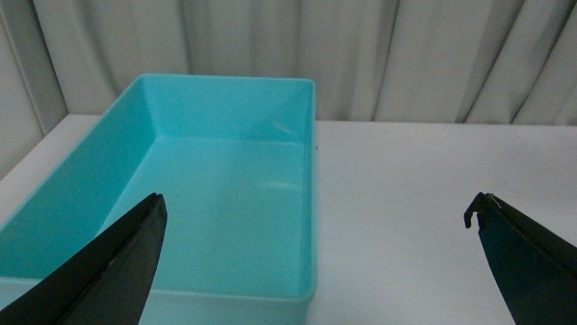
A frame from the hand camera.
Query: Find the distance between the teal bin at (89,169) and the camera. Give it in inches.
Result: 15.6
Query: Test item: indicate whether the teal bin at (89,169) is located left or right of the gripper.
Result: left
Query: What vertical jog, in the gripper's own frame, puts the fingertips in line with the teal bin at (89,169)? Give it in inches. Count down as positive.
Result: 7.0
